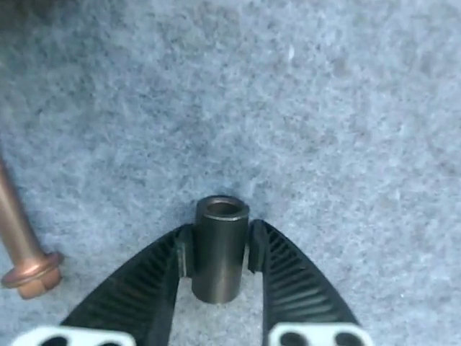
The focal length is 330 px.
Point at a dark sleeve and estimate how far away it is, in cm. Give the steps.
Position in the image: (220, 254)
Edges: (210, 303), (225, 195)
Span in the image = √((225 - 210)² + (303 - 195)²) = 109 px
True span ≈ 3.8 cm
Depth = focal length · true span / span in the image = 330 · 3.8 / 109 = 11.5 cm
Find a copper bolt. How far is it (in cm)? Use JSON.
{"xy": [16, 228], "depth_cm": 11.1}
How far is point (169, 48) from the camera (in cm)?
9.8
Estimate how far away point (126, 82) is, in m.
0.102
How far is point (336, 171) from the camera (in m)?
0.112
